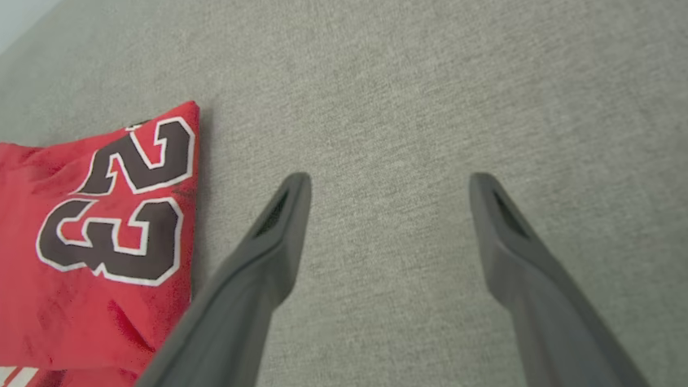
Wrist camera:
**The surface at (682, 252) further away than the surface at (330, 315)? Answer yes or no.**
No

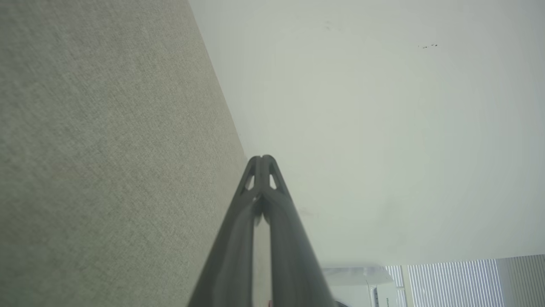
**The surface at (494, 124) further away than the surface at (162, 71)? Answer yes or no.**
Yes

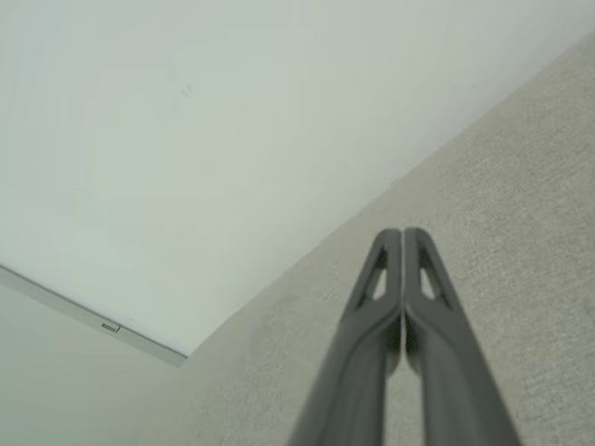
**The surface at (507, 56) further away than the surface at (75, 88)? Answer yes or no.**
No

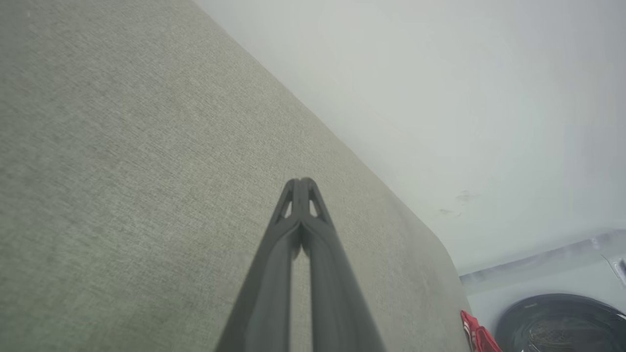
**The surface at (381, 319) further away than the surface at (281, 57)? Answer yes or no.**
No

